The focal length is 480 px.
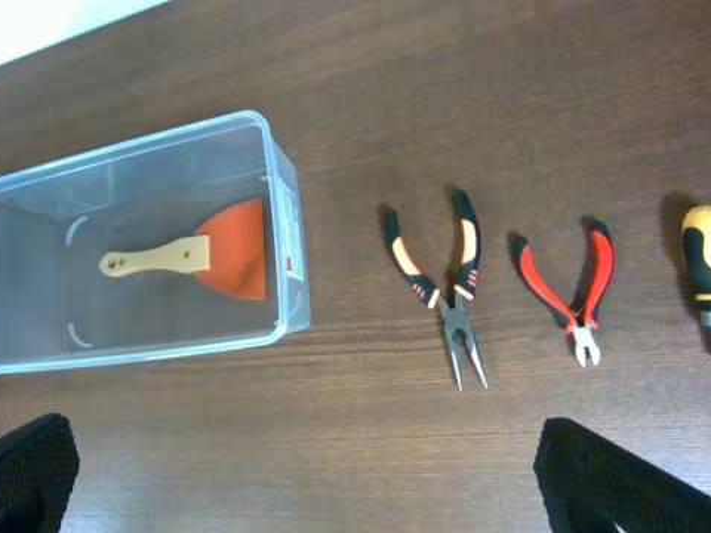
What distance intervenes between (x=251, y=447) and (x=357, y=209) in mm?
244

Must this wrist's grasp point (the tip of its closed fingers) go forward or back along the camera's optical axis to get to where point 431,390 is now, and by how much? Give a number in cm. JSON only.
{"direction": "forward", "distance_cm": 32.1}

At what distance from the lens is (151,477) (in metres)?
0.46

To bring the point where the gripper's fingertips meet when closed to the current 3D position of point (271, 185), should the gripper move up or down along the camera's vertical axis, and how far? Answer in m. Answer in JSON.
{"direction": "up", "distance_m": 0.097}

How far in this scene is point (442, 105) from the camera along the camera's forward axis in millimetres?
445

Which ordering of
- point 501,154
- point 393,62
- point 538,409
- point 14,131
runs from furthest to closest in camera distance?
point 14,131 > point 393,62 > point 501,154 > point 538,409

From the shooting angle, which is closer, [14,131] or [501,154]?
[501,154]

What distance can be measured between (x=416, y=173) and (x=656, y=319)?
0.22 m

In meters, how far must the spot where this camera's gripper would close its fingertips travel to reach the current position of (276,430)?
0.37

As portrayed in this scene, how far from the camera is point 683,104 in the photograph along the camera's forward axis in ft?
1.32

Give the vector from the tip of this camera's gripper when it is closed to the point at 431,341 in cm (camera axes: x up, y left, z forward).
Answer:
(-2.9, -7.4, 32.6)

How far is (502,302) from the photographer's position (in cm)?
41.3

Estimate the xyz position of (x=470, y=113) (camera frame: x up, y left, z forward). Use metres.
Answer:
(0.136, -0.101, 0.438)

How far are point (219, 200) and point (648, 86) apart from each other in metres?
0.39

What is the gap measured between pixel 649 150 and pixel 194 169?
1.284ft

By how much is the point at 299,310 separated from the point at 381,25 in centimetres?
28.7

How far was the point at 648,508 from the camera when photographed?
0.230ft

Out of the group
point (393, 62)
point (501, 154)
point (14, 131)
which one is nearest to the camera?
point (501, 154)

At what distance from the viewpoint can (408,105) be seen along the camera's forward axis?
45.1cm

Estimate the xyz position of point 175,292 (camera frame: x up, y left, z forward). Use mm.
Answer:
(-27, 186, 479)

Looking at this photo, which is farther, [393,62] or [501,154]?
[393,62]

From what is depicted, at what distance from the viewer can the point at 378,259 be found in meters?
0.44

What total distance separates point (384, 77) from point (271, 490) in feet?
1.31

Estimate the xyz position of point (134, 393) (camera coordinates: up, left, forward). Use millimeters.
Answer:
(-131, 229, 475)

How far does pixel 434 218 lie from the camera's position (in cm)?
43.3

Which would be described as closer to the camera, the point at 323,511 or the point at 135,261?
the point at 323,511

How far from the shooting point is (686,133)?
0.40 m
